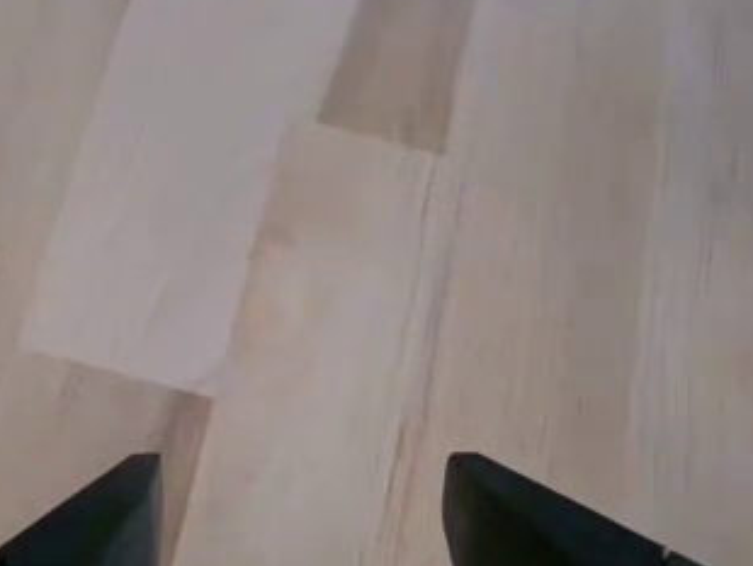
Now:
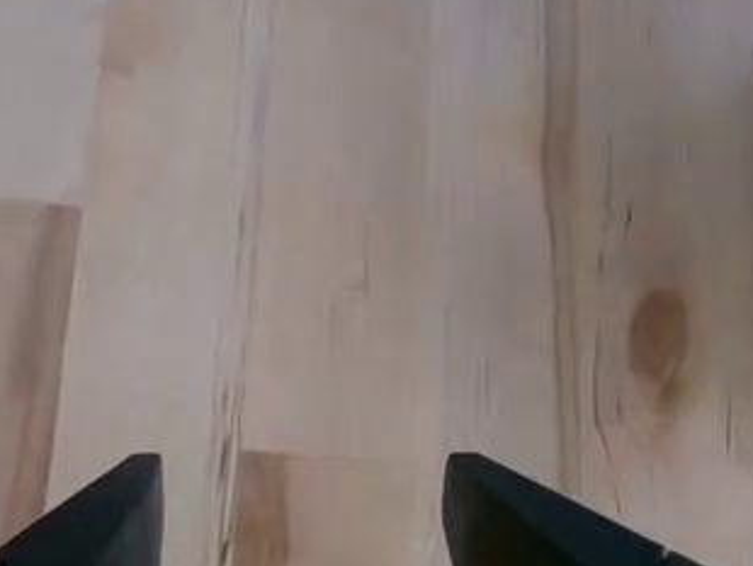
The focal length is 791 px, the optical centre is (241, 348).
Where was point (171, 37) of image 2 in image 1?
[342, 207]
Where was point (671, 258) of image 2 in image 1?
out of view
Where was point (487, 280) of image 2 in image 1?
[695, 549]
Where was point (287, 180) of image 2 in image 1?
[461, 393]
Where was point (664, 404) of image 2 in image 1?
out of view
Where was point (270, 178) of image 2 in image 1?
[441, 388]
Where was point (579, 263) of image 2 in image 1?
out of view
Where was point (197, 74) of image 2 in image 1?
[368, 253]
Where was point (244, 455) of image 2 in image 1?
out of view
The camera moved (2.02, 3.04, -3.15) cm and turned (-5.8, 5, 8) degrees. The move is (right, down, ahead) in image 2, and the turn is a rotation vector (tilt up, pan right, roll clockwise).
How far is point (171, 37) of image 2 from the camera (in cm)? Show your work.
In image 1: (342, 207)
Lens distortion: small
Corrected for the turn = (342, 207) rotated by (5.8, -5, -8) degrees = (248, 116)
Parallax in y = 116 - 37 = 79 px
Pixels from centre = 116 - 348 = -232 px
Depth = (focal length * move down - pixels from centre * move ahead) / parallax = (791 * 3.04 - (-232) * (-3.15)) / 79 = (2404.64 - 730.8) / 79 = 1673.84 / 79 = 21.2 cm
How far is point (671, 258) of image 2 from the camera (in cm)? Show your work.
In image 1: out of view, so can't triangulate
Depth by eye: about 21.6 cm
